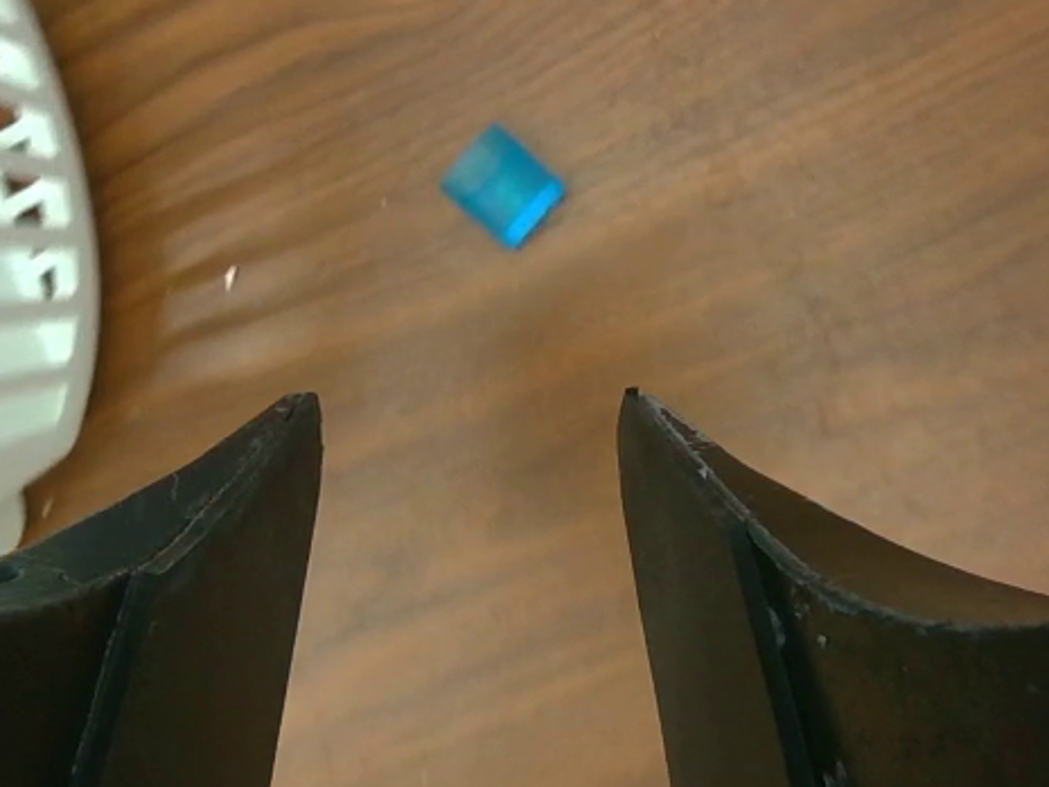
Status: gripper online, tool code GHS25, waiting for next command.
(1) What gripper opening do I need for the small blue cap at (501, 183) in cm? Reply in plain English.
Solution: Something like 3.2 cm.
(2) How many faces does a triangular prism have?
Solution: A triangular prism has five faces.
(3) what depth is the small blue cap at (501, 183) at
Report lengths in cm. Reply in plain English.
Solution: Looks like 26.6 cm.
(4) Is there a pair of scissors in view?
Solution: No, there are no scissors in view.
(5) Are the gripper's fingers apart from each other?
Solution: Yes, they are apart.
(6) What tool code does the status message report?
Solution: The tool code is GHS25.
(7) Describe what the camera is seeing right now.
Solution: The camera looks down at a brown surface with a wood-grain pattern, and two dark gripper fingers reach in from the bottom. A little blue object lies on the surface beyond the fingers. Part of a white slotted plastic item shows at the left edge.
